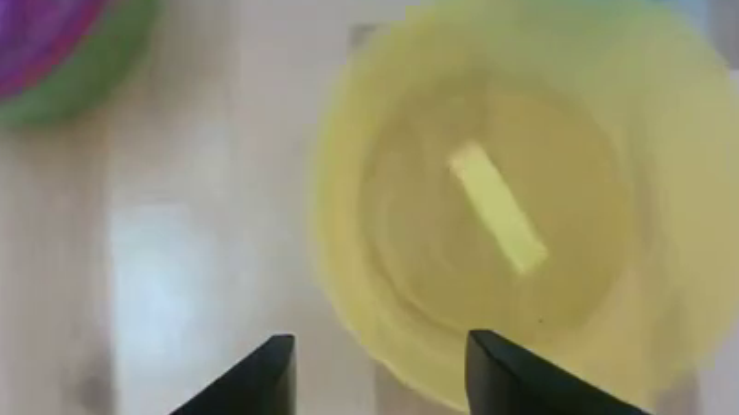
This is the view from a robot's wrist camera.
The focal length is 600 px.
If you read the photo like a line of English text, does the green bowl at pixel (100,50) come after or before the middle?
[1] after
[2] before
2
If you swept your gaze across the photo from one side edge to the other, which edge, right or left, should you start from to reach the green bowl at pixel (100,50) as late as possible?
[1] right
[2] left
1
